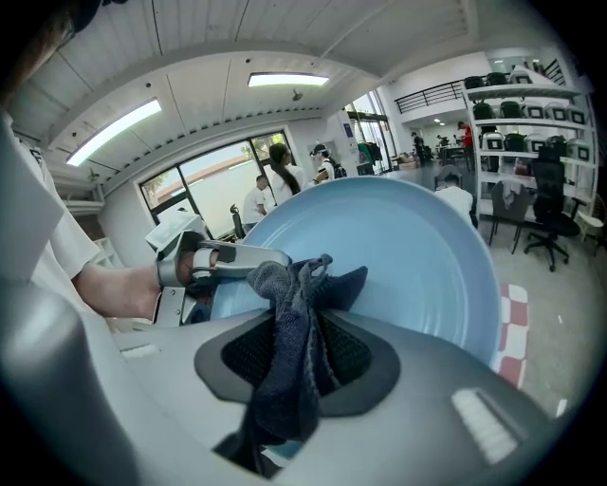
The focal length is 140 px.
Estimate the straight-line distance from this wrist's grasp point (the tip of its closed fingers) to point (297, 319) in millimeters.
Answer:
17

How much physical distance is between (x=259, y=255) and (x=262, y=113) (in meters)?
3.68

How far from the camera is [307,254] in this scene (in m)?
0.15

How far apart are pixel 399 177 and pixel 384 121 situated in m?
2.50

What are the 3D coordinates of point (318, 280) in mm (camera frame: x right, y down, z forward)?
(13, 30, 101)

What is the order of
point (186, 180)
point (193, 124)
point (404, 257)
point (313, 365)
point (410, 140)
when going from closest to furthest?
1. point (313, 365)
2. point (404, 257)
3. point (193, 124)
4. point (186, 180)
5. point (410, 140)

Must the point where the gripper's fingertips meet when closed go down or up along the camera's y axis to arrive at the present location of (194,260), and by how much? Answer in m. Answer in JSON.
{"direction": "up", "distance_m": 0.030}

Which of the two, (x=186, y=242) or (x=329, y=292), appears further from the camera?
(x=186, y=242)

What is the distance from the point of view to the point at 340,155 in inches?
139.35

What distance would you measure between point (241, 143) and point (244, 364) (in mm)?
3696

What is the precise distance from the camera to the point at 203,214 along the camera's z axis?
8.723ft

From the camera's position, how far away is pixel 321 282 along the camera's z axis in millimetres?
101

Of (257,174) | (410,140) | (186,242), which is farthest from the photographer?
(410,140)

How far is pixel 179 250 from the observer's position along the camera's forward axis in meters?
0.12

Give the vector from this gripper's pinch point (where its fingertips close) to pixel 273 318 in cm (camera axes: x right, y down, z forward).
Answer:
(-1.2, 0.3, -1.5)

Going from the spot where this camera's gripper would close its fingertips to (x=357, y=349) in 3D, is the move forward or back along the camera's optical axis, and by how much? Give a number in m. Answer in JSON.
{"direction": "back", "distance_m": 0.045}

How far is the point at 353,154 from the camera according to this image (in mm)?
3689

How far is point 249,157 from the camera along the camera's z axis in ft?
9.54

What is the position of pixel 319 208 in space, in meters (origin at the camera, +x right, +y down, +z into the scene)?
(0.022, -0.036, 0.168)

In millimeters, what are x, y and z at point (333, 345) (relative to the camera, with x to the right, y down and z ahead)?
(22, 71, 81)

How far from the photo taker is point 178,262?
0.12 metres

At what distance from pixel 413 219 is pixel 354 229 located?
5.4 cm

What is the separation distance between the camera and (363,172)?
12.308ft

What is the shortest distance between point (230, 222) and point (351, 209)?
10.616 feet

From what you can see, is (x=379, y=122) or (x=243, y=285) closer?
(x=243, y=285)

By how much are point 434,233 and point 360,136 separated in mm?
5117

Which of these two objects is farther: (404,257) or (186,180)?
(186,180)
